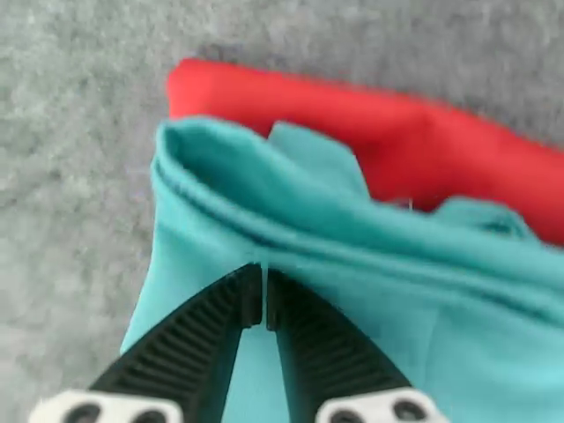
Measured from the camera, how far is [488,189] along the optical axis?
0.407 ft

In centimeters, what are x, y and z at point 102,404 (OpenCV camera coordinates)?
(-3.4, 3.5, 7.2)

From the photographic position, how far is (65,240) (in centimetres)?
14.2

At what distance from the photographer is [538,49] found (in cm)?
12.9

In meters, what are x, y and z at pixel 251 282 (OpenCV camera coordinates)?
(-0.012, 0.021, 0.121)

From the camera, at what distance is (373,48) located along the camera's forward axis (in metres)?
0.127

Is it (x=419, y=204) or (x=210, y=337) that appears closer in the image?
(x=210, y=337)

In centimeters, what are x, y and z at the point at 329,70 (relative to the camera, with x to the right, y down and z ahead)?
(1.2, -4.6, 12.9)

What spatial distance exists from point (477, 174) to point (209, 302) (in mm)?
88

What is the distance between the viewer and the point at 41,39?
0.121 metres

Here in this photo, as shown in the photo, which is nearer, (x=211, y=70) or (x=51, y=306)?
(x=211, y=70)

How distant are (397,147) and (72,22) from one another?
0.349 feet

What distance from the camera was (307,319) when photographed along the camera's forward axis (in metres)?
0.106

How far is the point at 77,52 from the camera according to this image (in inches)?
4.84

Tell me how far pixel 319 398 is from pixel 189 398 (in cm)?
2.6

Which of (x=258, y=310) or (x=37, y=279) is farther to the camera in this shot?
(x=37, y=279)

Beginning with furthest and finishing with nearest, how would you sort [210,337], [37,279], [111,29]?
[37,279] → [111,29] → [210,337]

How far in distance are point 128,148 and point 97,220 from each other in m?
0.029

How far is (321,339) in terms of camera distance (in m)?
0.098

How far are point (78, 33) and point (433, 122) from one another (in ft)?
0.362

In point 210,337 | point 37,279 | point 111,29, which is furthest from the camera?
point 37,279

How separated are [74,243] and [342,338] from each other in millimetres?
103

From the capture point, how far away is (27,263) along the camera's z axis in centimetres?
14.5
